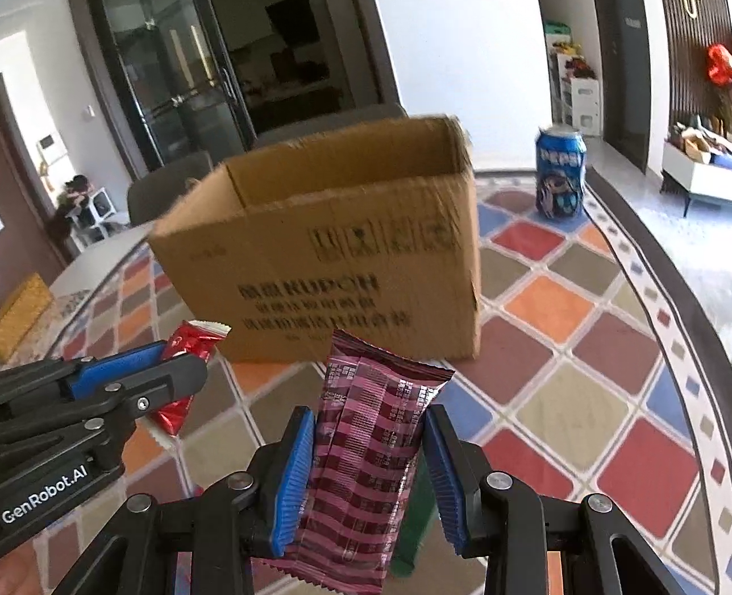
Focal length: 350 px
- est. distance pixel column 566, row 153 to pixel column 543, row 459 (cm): 31.4
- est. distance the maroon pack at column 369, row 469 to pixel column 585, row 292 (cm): 27.4
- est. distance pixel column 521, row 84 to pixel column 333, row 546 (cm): 145.1
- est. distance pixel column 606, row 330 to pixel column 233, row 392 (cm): 32.8
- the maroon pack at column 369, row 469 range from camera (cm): 10.7
